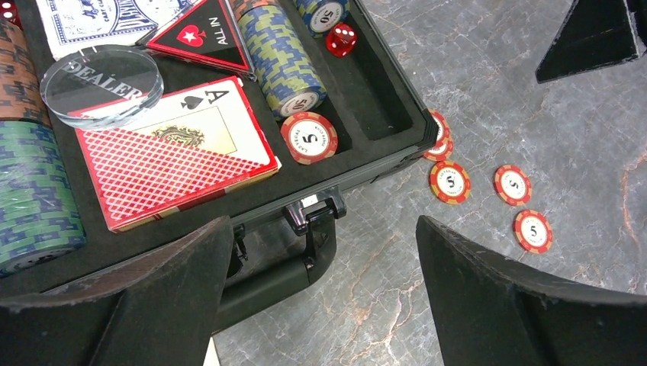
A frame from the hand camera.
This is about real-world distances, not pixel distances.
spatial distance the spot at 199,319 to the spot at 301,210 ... 9.6 cm
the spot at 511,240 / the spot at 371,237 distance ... 13.1 cm
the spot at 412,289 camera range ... 25.4 cm
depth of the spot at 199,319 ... 11.0 cm
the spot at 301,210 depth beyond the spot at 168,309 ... 10.9 cm
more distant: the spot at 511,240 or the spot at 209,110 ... The spot at 511,240
